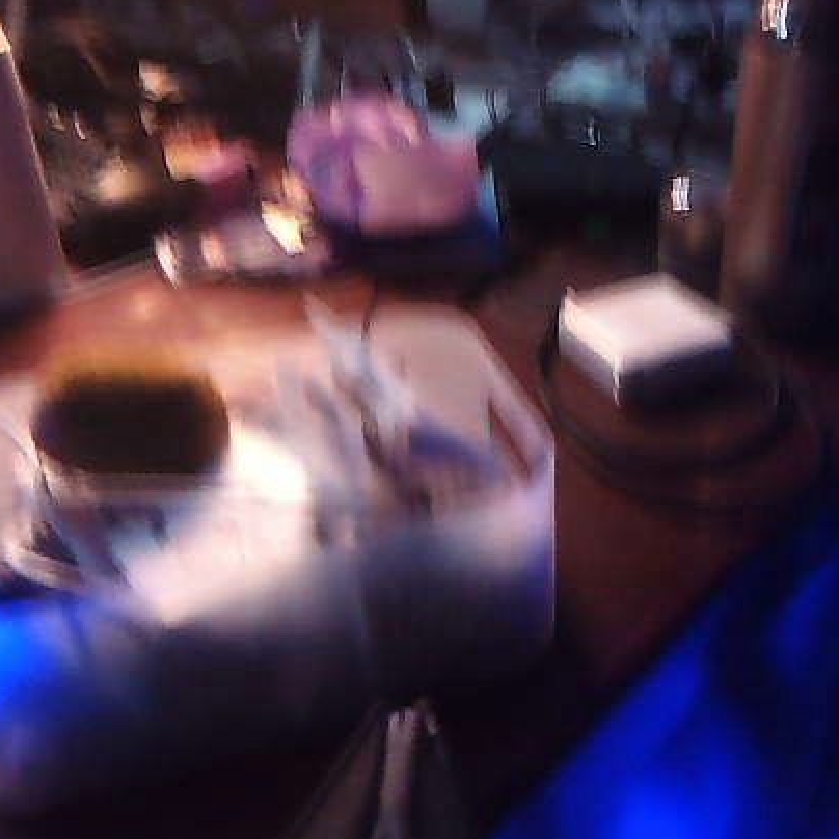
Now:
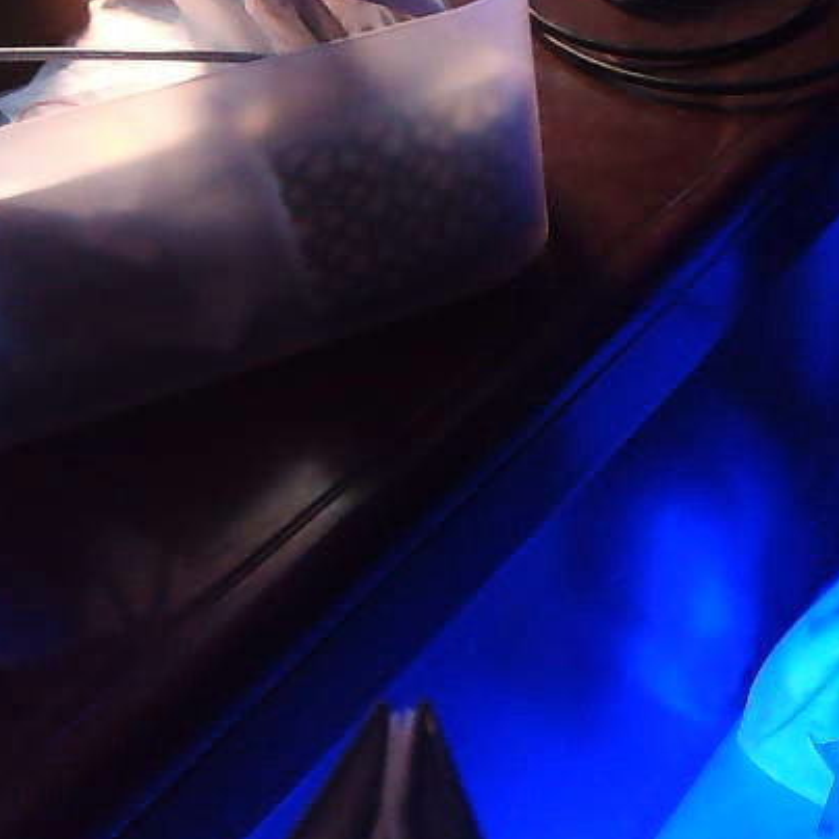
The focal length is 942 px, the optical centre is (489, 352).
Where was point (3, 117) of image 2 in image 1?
[167, 537]
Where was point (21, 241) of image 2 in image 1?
[177, 647]
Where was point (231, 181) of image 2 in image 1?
[331, 608]
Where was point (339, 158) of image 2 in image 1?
[409, 592]
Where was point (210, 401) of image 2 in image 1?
[283, 763]
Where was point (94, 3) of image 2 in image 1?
[233, 426]
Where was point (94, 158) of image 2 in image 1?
[241, 594]
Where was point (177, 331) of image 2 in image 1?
[269, 708]
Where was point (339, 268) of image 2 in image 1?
[396, 665]
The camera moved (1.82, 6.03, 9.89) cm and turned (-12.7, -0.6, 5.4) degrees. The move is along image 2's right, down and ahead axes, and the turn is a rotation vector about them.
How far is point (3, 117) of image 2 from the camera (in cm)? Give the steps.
In image 1: (167, 537)
Lens distortion: small
Without the rotation = (167, 537) rotated by (12.7, 0.6, -5.4) degrees = (193, 354)
Shift in y = 354 − 117 = 237 px
Pixels from centre = 354 − 352 = 2 px
Depth = (focal length × move down − pixels from centre × move ahead) ÷ shift = (942 × 6.03 − 2 × 9.89) ÷ 237 = (5680.26 − 19.78) ÷ 237 = 5660.48 ÷ 237 = 23.9 cm
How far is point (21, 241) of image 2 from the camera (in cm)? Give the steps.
In image 1: (177, 647)
Lens distortion: small
Without the rotation = (177, 647) rotated by (12.7, 0.6, -5.4) degrees = (220, 455)
Shift in y = 455 − 241 = 214 px
Pixels from centre = 455 − 352 = 103 px
Depth = (focal length × move down − pixels from centre × move ahead) ÷ shift = (942 × 6.03 − 103 × 9.89) ÷ 214 = (5680.26 − 1018.67) ÷ 214 = 4661.59 ÷ 214 = 21.8 cm
